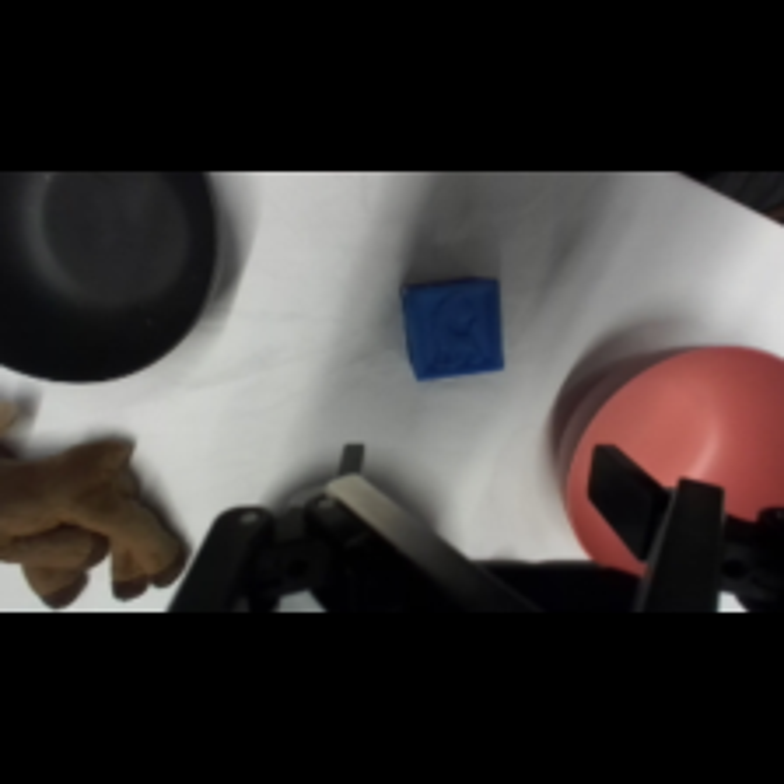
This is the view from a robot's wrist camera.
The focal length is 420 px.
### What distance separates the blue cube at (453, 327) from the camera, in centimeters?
26 centimeters

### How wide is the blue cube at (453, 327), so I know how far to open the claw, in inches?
2 inches

